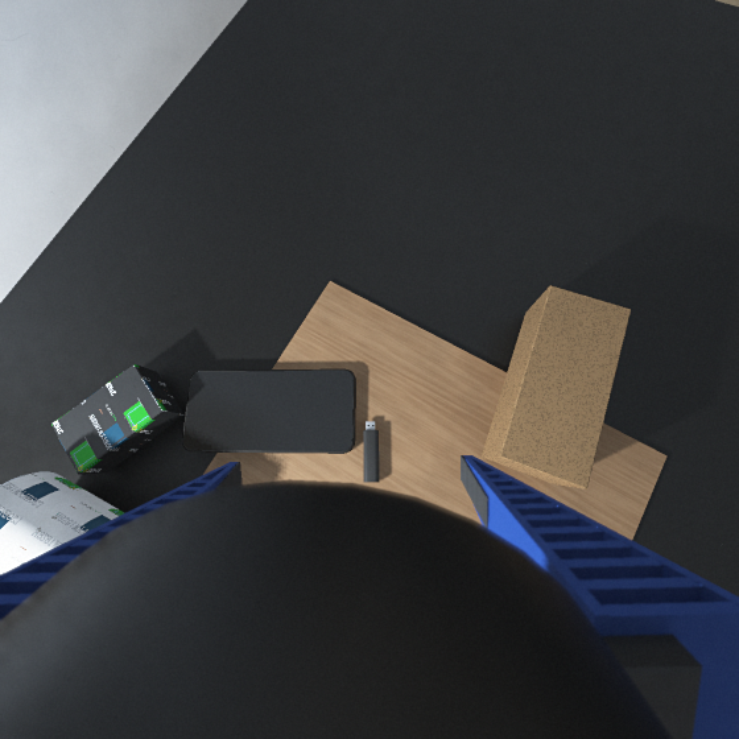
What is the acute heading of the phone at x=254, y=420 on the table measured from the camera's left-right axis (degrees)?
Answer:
1°
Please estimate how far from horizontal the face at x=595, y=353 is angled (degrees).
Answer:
0°
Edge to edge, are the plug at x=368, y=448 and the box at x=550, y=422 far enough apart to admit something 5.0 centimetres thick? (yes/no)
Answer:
yes
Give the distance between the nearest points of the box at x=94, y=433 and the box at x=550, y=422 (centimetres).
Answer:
25.6 centimetres
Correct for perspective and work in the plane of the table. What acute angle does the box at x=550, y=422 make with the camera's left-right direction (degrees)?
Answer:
69°
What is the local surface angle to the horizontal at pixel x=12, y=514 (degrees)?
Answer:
33°
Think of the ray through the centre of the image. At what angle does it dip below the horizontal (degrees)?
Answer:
76°
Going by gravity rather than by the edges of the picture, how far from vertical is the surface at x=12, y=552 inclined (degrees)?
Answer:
81°
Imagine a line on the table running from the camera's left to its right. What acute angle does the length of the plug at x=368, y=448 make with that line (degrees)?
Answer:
89°
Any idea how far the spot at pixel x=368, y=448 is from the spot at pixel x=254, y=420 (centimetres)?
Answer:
9.9 centimetres
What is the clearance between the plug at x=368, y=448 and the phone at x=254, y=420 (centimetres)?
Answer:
0.7 centimetres
